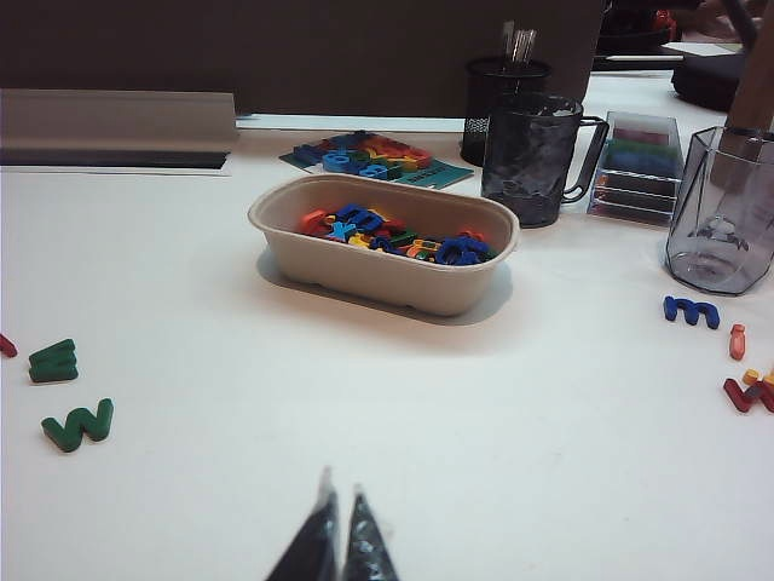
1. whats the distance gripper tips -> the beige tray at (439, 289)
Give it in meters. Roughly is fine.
Around 0.26 m to the beige tray at (439, 289).
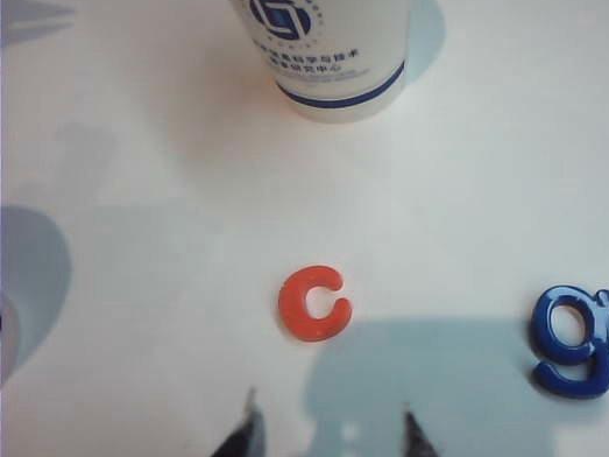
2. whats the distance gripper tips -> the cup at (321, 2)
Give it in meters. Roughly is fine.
Around 0.11 m to the cup at (321, 2).
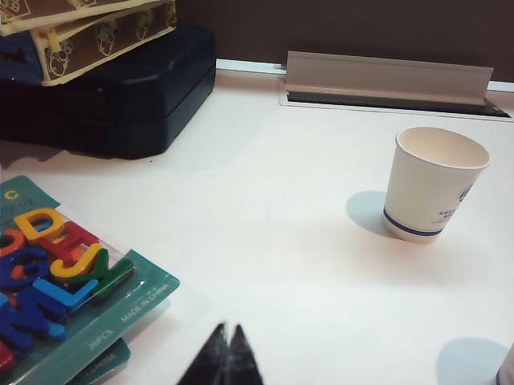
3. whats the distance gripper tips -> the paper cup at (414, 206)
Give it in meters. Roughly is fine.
Around 0.25 m to the paper cup at (414, 206).
